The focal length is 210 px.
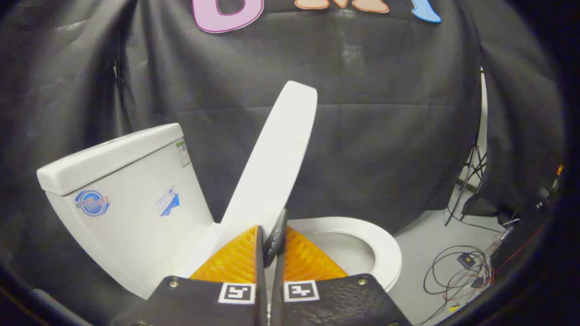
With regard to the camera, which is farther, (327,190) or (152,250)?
(327,190)

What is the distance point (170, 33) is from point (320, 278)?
902 millimetres

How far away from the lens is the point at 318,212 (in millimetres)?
759

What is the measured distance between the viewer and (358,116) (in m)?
0.623

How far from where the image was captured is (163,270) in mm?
289

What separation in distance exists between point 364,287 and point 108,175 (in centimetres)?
32.7

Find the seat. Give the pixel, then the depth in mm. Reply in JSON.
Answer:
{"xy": [378, 241], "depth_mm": 380}

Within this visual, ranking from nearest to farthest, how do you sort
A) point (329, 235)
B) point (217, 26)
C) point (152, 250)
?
point (152, 250) < point (329, 235) < point (217, 26)

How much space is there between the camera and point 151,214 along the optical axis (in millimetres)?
302

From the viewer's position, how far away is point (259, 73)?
595mm

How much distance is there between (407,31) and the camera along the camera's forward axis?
1.643 ft

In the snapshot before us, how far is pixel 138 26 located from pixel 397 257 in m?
1.150

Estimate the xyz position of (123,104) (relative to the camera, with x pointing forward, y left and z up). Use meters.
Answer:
(0.510, 0.569, 0.225)

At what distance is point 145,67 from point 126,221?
63.9 centimetres

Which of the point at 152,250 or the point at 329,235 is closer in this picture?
the point at 152,250

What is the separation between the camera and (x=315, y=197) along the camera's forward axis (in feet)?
2.414

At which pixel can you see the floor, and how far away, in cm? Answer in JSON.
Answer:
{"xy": [427, 241], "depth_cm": 67.9}

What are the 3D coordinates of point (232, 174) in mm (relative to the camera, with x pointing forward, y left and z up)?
(715, 205, -47)

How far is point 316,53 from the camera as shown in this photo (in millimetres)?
564

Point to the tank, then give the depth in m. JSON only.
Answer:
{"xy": [125, 199], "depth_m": 0.243}

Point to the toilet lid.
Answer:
(272, 160)
